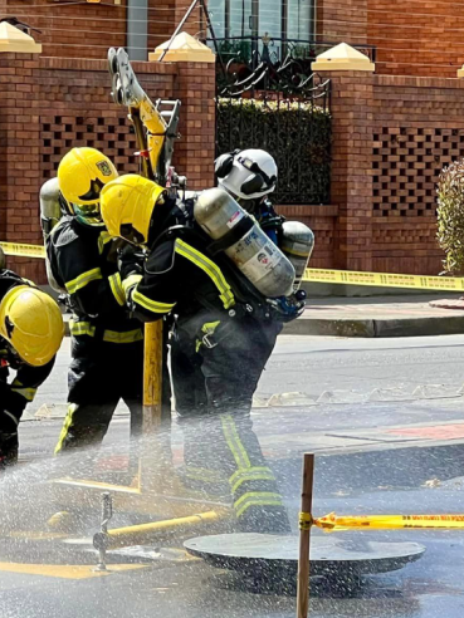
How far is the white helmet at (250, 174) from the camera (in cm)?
1439.8
